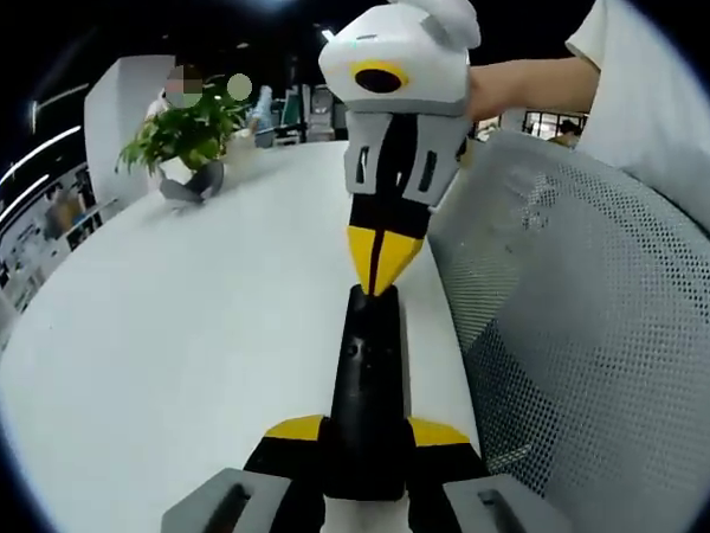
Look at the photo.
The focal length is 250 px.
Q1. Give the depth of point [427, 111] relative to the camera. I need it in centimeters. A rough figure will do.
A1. 13 cm

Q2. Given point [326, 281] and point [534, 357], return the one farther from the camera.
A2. point [326, 281]

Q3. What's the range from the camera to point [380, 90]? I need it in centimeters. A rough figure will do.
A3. 11 cm

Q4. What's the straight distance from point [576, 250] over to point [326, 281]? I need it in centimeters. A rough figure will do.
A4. 21 cm

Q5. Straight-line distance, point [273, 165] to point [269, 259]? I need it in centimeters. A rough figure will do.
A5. 65 cm

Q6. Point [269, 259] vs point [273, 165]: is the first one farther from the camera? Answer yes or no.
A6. no

